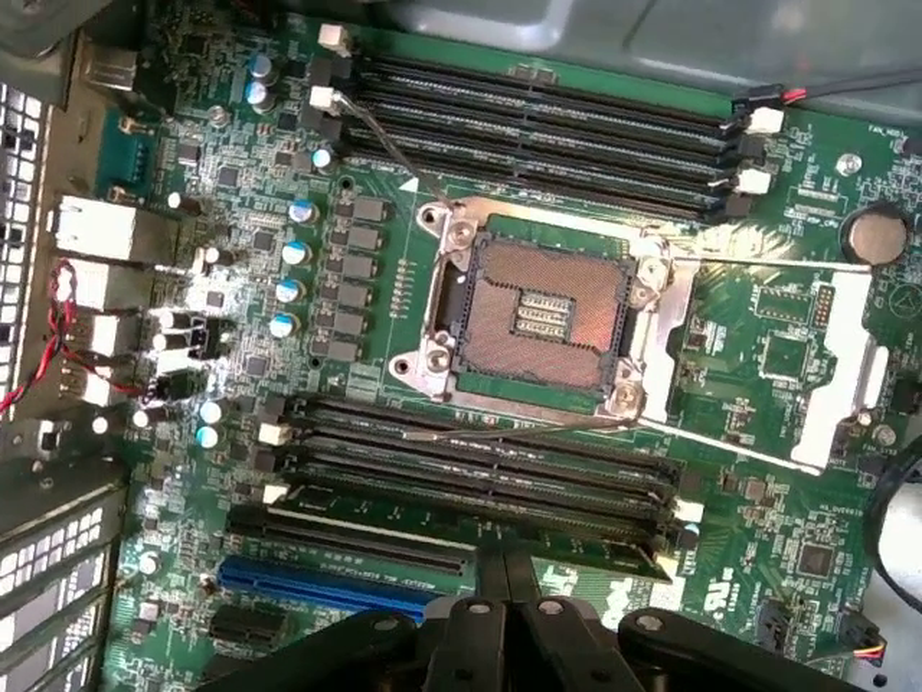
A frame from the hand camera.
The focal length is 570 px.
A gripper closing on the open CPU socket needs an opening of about 7 centimetres.
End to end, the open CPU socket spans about 14 centimetres.
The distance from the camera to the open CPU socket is 21 centimetres.
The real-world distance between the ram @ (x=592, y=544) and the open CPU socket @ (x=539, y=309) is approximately 9 centimetres.
